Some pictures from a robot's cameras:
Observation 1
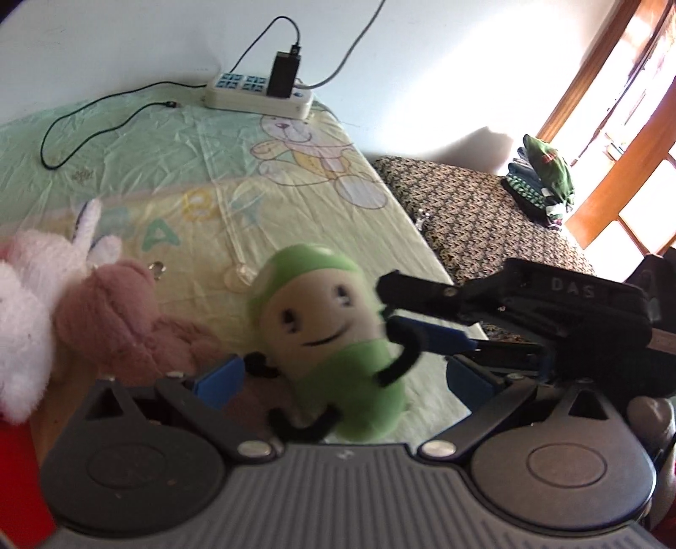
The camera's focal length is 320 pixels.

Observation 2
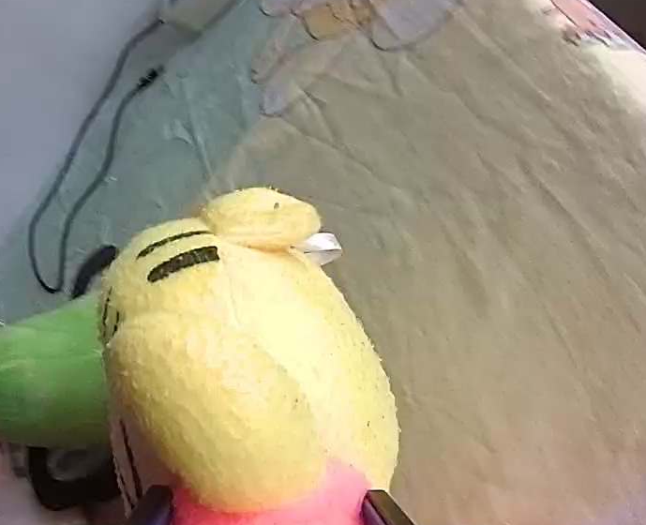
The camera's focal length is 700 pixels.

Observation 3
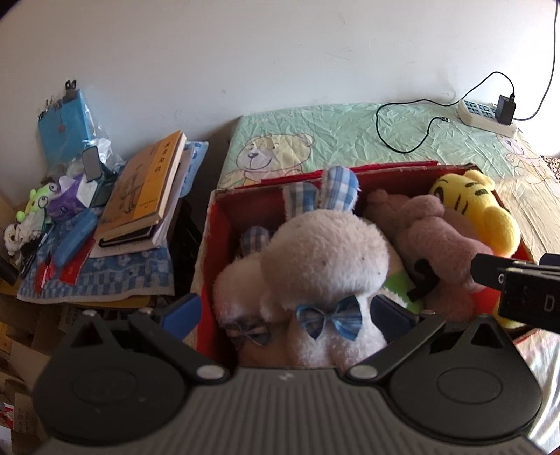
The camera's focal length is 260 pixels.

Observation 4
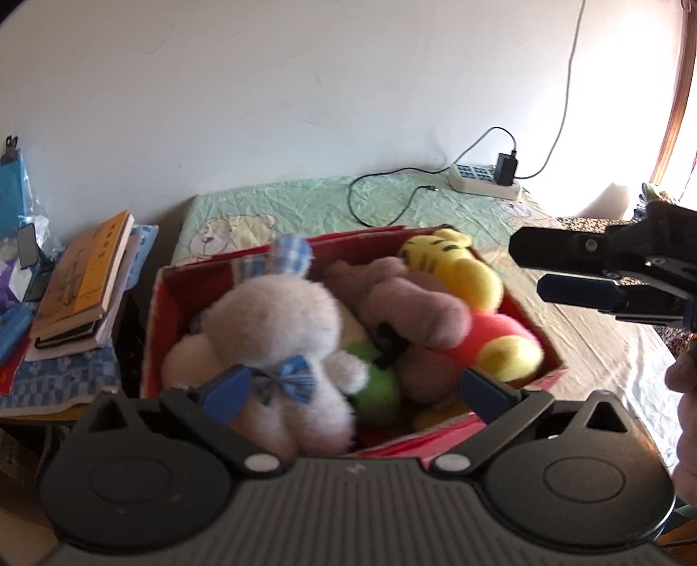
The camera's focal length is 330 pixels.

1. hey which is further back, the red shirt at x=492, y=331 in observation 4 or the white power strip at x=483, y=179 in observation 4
Probably the white power strip.
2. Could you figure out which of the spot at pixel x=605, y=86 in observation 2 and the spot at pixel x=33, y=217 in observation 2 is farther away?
It would be the spot at pixel x=33, y=217 in observation 2.
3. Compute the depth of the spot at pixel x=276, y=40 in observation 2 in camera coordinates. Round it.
Somewhere near 46 centimeters.
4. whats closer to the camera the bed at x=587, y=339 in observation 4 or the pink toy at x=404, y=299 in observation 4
The pink toy, by the look of it.
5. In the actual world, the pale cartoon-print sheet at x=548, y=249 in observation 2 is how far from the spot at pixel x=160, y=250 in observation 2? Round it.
Approximately 15 centimeters.
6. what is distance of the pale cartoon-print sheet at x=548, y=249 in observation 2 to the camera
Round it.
Roughly 25 centimeters.
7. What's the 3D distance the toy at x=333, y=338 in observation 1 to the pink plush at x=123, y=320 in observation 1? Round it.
Looks like 12 centimeters.
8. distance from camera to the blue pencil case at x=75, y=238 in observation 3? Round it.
I'd say 42 centimeters.
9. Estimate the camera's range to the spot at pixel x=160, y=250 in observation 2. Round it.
Approximately 14 centimeters.
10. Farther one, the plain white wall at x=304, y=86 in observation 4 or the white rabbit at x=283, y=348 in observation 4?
That would be the plain white wall.
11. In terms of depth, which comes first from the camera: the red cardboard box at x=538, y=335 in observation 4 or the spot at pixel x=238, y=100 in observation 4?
The red cardboard box at x=538, y=335 in observation 4, it seems.
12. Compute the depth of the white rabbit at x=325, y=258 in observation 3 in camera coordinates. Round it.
I'd say 14 centimeters.
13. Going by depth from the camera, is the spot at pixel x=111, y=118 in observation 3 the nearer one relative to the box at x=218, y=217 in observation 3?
no
